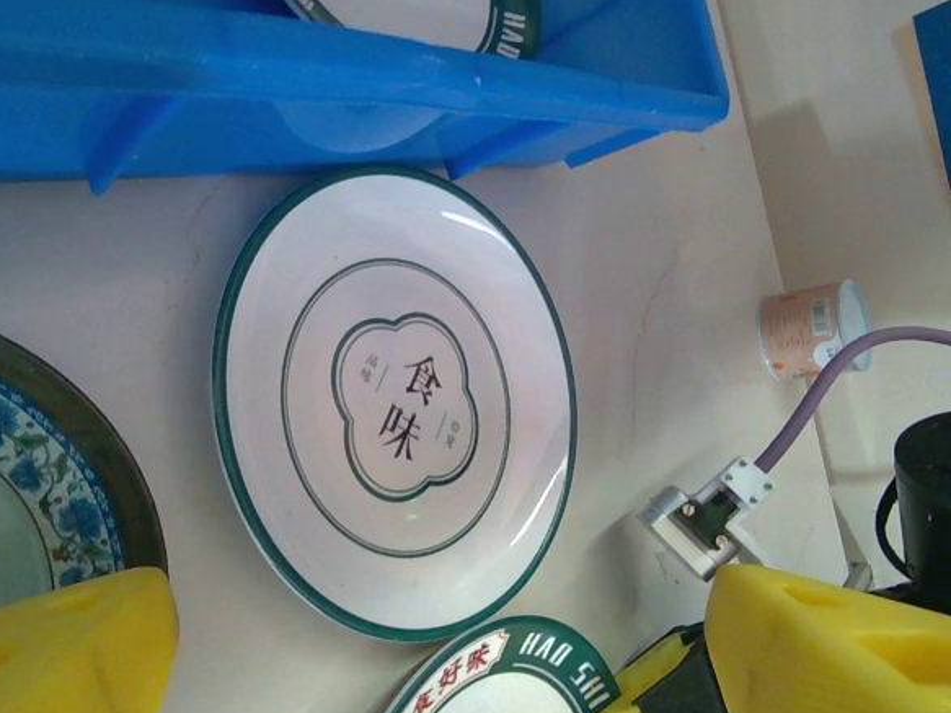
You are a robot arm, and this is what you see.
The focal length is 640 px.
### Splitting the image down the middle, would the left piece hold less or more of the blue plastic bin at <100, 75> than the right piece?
More

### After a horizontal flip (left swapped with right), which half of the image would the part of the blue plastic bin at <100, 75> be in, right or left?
Right

